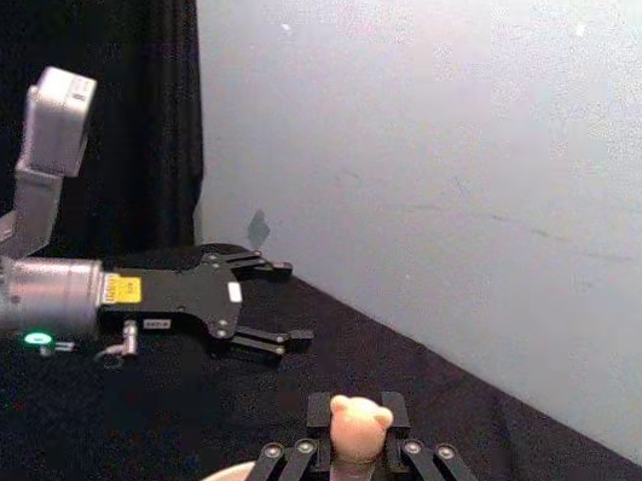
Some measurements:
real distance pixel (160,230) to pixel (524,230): 71 centimetres.
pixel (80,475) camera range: 34 centimetres.
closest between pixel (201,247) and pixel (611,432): Pixel (611,432).
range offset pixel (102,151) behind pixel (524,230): 45 centimetres.
